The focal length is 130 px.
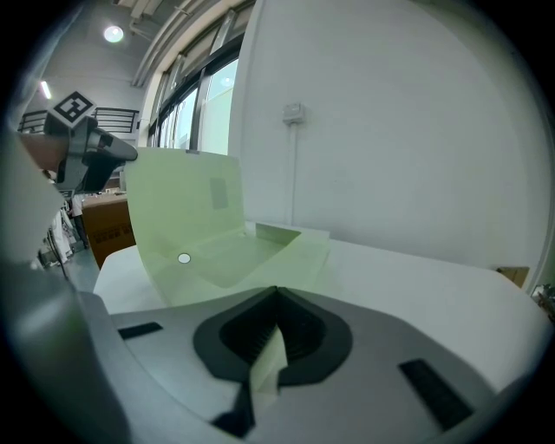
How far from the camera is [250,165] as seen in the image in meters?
0.61

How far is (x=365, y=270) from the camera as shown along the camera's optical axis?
0.843ft

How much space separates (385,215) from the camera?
0.39m

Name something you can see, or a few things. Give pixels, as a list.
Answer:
- top cover (186, 204)

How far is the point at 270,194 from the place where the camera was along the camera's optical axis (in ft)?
1.94

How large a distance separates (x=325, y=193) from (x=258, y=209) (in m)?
0.32

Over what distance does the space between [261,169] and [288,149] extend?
0.512 ft

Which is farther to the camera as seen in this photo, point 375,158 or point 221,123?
point 221,123

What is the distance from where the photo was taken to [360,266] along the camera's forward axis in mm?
272

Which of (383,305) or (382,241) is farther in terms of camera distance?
(382,241)

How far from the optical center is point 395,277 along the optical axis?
215mm

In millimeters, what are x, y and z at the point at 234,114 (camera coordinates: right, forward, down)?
(-246, 570, -586)

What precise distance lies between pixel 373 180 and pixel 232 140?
2.244 ft

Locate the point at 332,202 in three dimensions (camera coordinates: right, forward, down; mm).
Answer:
(202, 474, -75)

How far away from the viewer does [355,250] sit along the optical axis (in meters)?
0.36

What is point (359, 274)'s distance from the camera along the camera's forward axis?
0.24 metres

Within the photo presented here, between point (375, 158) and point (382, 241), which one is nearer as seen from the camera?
point (375, 158)

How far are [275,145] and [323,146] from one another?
0.21 meters
